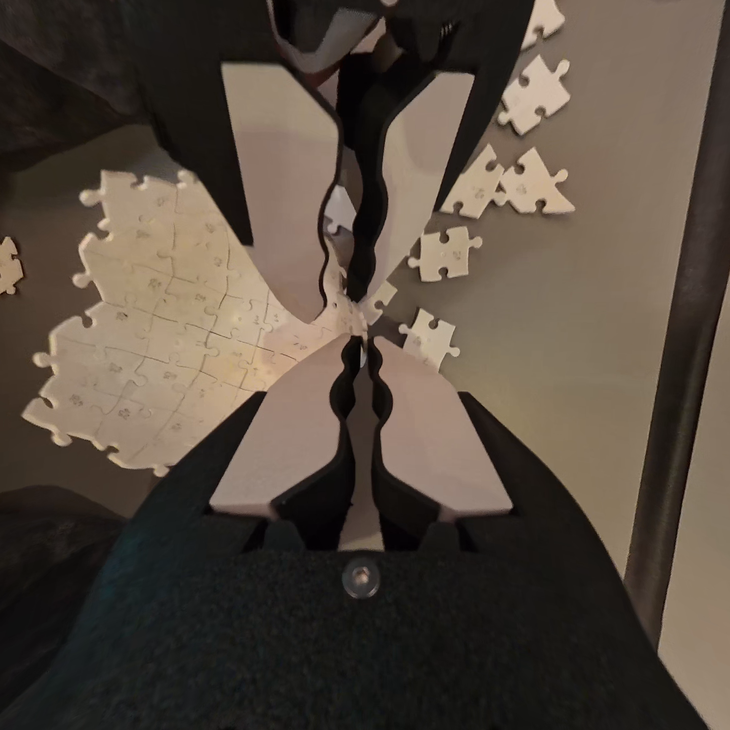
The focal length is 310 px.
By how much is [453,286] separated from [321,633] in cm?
17.2

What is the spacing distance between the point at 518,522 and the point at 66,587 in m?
0.287

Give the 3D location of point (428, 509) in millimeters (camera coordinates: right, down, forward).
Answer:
(13, 31, 65)

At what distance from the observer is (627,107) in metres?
0.161

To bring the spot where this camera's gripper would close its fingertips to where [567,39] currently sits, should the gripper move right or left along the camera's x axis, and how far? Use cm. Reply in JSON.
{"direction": "right", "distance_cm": 10.8}

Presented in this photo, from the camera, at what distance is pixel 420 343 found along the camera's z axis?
7.28 inches

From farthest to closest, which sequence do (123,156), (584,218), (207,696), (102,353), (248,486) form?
(123,156)
(584,218)
(102,353)
(248,486)
(207,696)

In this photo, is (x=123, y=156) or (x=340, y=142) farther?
(x=123, y=156)

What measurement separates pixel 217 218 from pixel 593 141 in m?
0.201

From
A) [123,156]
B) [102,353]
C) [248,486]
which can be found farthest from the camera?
[123,156]

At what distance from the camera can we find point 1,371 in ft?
0.755

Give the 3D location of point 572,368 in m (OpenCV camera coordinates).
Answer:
(0.119, 0.002, 0.176)

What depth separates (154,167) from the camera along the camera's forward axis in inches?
7.87

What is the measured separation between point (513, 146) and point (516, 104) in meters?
0.020

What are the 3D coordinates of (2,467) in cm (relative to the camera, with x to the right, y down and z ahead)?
(-28.1, 8.0, 23.7)

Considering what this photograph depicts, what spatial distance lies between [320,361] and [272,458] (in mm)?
42

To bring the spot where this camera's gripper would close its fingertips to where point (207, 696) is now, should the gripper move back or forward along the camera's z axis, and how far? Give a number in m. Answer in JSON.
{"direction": "back", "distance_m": 0.105}

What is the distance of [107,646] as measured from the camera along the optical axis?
0.044 meters

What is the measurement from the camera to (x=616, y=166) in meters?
0.164

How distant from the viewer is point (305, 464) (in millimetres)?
72

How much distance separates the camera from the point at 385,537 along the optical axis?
7.87 inches

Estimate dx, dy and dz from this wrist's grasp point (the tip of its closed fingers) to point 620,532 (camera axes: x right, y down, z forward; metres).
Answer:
(0.151, 0.109, 0.037)

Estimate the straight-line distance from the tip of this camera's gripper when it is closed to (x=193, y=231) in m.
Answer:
0.100

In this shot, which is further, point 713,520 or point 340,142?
point 713,520

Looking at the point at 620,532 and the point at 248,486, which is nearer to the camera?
the point at 248,486

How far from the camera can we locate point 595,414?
0.579 ft

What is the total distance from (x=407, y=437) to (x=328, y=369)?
0.038 metres
